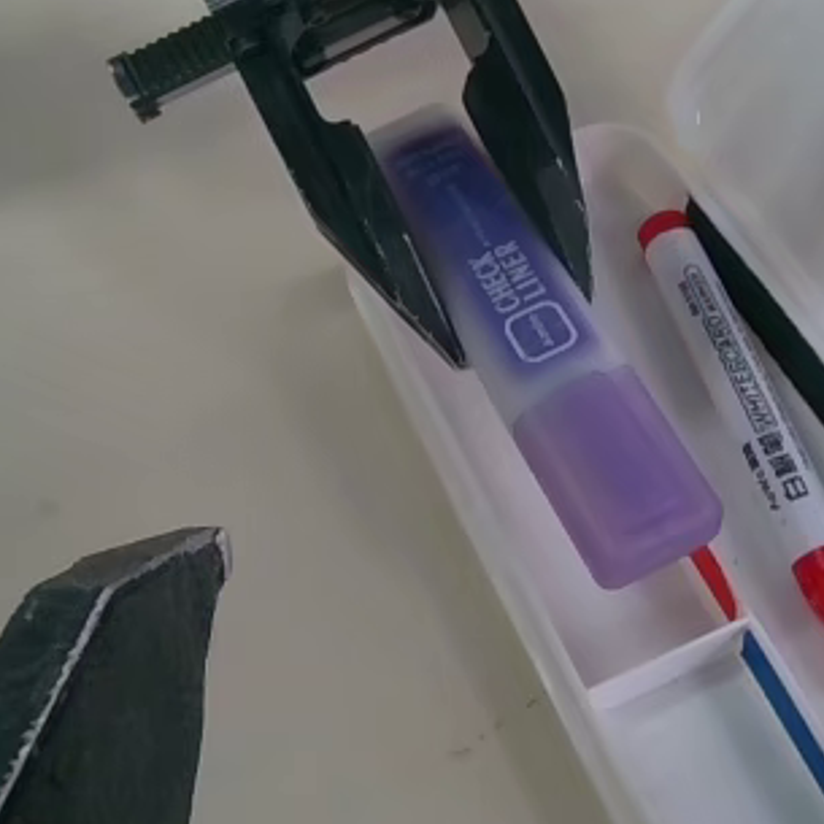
Which has fewer pixel columns between it and the image's right edge: the purple marker located at x=617, y=474 or the red marker located at x=790, y=490? the red marker
If you were moving the purple marker located at x=617, y=474 instead, would you move it left or right, as the camera sees it, to put it dead centre? left
A person stands in front of the camera, facing it. Which of their hands, right or left, is nearer to the red marker located at x=790, y=490? left
